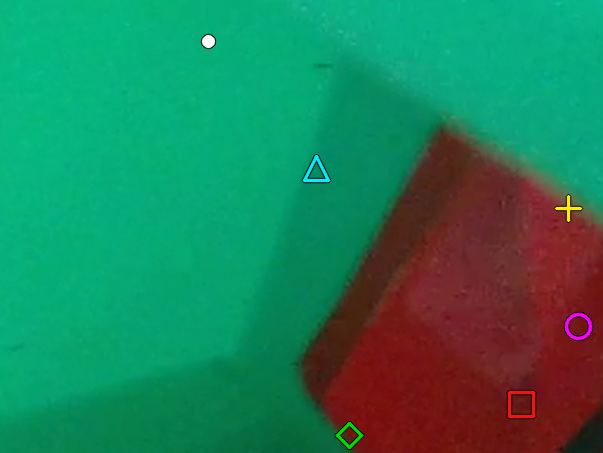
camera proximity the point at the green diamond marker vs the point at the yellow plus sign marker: the point at the yellow plus sign marker
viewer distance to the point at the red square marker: 135 mm
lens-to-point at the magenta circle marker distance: 127 mm
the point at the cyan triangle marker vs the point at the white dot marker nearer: the point at the white dot marker
